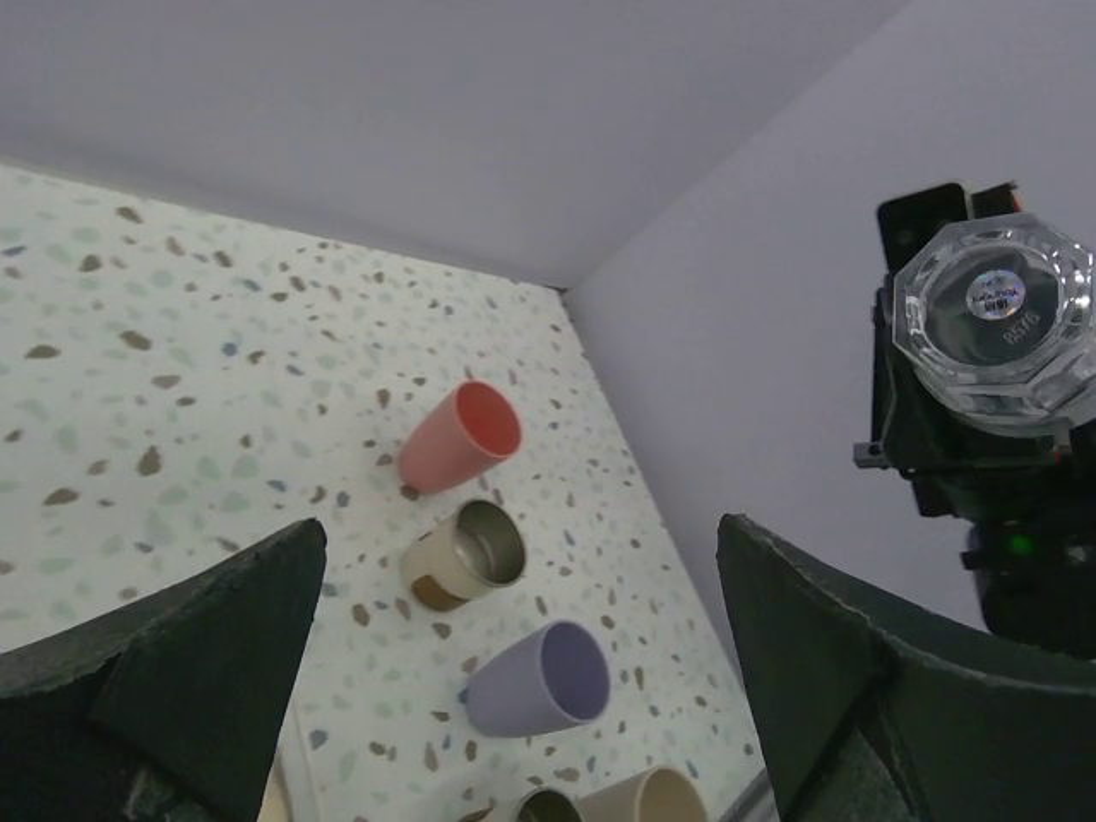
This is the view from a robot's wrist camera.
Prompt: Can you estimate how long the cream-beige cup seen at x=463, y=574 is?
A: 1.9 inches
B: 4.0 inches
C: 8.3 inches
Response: B: 4.0 inches

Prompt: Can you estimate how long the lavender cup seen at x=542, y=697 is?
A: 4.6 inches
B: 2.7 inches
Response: A: 4.6 inches

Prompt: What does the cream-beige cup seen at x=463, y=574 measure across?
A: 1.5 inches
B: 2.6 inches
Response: B: 2.6 inches

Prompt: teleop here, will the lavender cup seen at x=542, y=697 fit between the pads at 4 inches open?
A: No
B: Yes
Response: B: Yes

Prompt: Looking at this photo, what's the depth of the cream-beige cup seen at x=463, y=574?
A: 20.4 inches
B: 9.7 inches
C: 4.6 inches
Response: A: 20.4 inches

